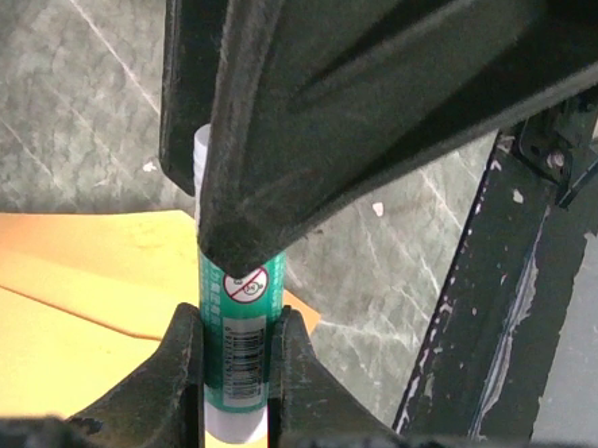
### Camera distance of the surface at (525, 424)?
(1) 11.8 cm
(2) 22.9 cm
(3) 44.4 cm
3

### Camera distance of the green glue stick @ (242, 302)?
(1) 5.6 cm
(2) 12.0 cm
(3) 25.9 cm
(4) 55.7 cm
2

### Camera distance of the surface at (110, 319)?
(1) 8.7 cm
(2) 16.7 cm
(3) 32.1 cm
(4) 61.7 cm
3

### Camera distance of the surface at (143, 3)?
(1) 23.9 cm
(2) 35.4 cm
2

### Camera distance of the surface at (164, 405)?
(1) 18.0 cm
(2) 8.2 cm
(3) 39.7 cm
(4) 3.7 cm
2

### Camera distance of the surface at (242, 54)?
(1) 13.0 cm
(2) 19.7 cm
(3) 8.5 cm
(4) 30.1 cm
3

